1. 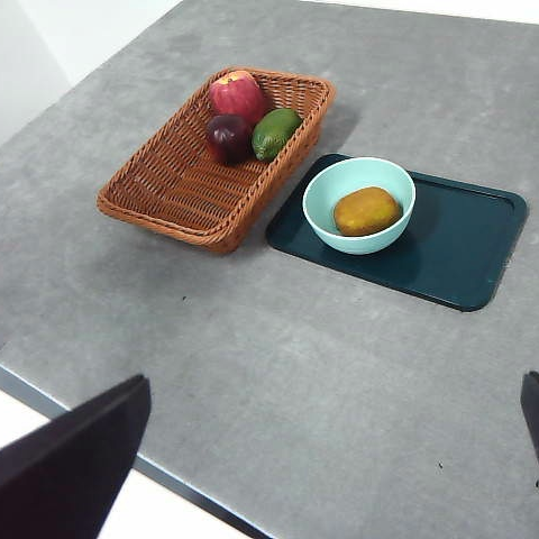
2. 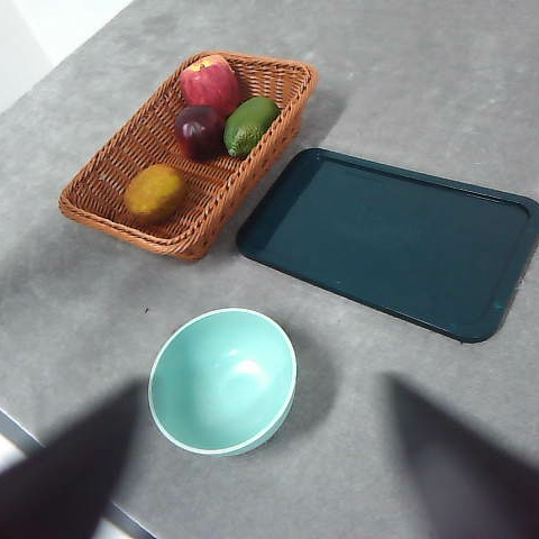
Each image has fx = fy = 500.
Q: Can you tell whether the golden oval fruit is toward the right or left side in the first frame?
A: Right
